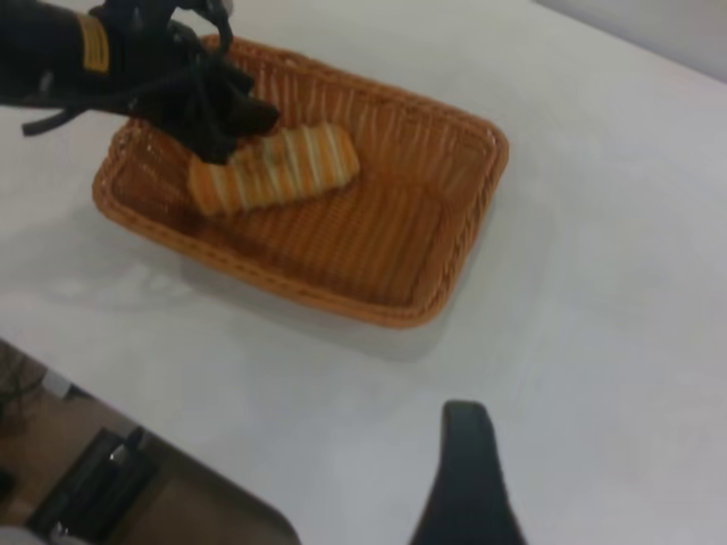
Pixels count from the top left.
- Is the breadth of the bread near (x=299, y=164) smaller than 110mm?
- yes
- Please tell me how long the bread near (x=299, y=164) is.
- 143mm
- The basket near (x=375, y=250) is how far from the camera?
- 599mm
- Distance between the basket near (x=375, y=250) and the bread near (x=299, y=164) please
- 98mm
